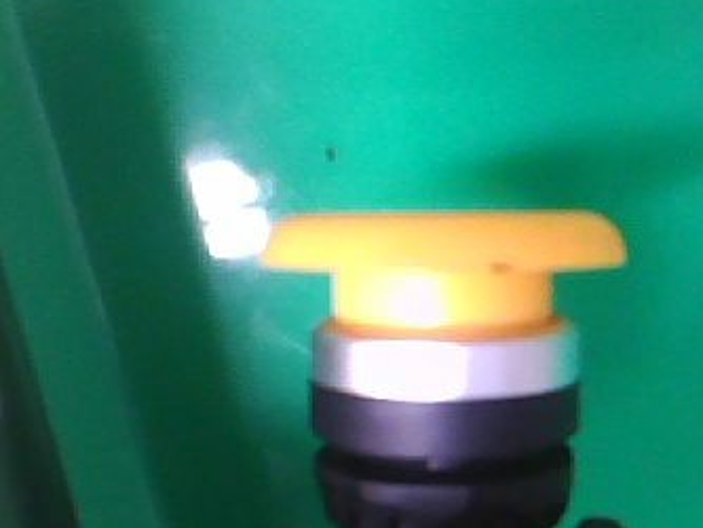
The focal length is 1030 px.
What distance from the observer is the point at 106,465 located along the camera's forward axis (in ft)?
0.48

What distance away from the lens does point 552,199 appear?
0.465 ft

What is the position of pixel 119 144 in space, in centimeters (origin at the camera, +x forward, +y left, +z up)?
(14.2, 3.0, 1.6)

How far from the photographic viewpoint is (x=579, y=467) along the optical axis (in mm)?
146

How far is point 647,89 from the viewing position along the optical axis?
5.52 inches

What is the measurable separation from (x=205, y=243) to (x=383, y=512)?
0.06m

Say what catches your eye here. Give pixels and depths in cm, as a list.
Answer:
- button (444, 478): 9.2 cm

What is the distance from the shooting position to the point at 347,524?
0.10 metres

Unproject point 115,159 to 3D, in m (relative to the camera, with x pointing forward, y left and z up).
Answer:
(0.142, 0.031, 0.014)

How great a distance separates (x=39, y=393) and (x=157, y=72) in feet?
0.17

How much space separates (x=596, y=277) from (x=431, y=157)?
29 mm

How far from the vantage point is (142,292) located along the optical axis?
14.4cm

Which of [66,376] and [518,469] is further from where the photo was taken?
[66,376]

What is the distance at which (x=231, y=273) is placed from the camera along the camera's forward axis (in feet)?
0.47

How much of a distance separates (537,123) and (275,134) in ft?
0.12

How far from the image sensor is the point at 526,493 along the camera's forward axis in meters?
0.09
